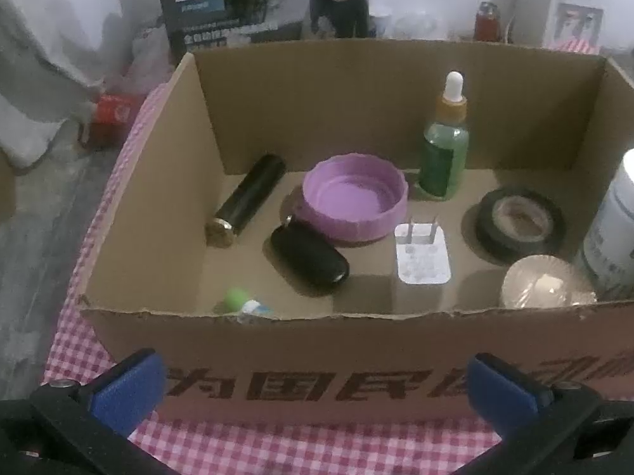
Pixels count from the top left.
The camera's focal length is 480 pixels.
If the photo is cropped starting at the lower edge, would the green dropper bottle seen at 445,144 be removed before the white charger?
No.
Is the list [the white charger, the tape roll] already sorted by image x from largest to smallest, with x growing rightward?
No.
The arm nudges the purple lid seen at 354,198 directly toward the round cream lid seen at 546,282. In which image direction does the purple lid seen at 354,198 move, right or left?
Right.
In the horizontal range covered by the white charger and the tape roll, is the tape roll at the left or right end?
Right.
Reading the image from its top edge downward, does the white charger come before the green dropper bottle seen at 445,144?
No.
